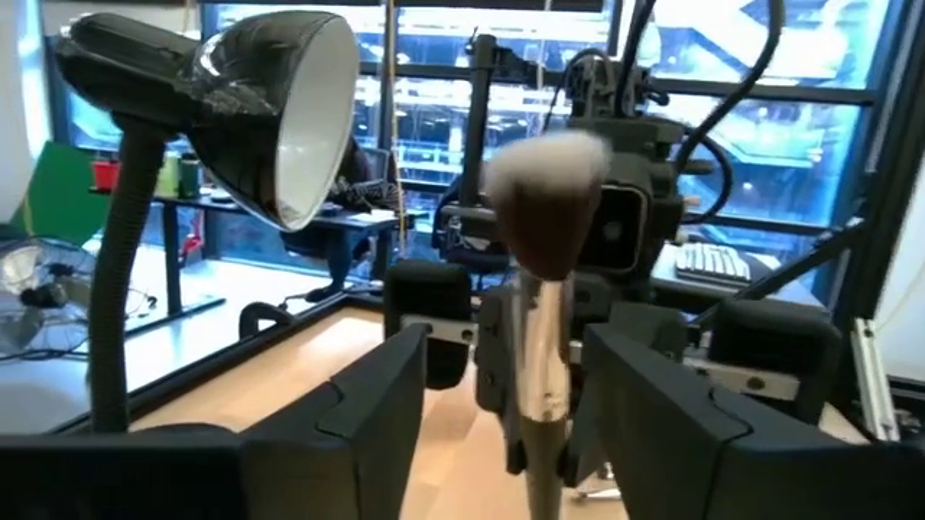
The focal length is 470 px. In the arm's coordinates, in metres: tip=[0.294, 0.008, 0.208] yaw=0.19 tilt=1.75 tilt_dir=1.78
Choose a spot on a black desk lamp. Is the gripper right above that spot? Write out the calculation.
Black desk lamp: pixel (249, 91)
Going straight down, the gripper lands at: (510, 345)
Error right in the image: about -0.139 m
Error up in the image: about 0.157 m
Image right, in the arm's axes = (cos(yaw), sin(yaw)) = (cos(0.19), sin(0.19)) = (0.982, 0.189)
Image up, in the arm's axes = (-sin(yaw), cos(yaw)) = (-0.189, 0.982)
Move = error right * image right + error up * image up = -0.139 * (0.982, 0.189) + 0.157 * (-0.189, 0.982) = (-0.166, 0.128) m
Goal = tip + move = (0.294, 0.008) + (-0.166, 0.128) = (0.128, 0.136) m
Distance to move = sqrt((-0.166)^2 + 0.128^2) = 0.210 m
Lined up (within 0.02 m)? 0.210 >= 0.02, so no
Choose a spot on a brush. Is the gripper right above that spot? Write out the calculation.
Brush: pixel (547, 171)
Going straight down, the gripper lands at: (510, 345)
Error right in the image: about -0.001 m
Error up in the image: about -0.023 m (measured in the arm's xy plane; from this camera angle, the point appears above the landing spot)
Image right, in the arm's axes = (cos(yaw), sin(yaw)) = (cos(0.19), sin(0.19)) = (0.982, 0.189)
Image up, in the arm's axes = (-sin(yaw), cos(yaw)) = (-0.189, 0.982)
Move = error right * image right + error up * image up = -0.001 * (0.982, 0.189) + (-0.023) * (-0.189, 0.982) = (0.003, -0.023) m
Goal = tip + move = (0.294, 0.008) + (0.003, -0.023) = (0.297, -0.015) m
Distance to move = sqrt(0.003^2 + (-0.023)^2) = 0.023 m
Lined up (within 0.02 m)? 0.023 >= 0.02, so no
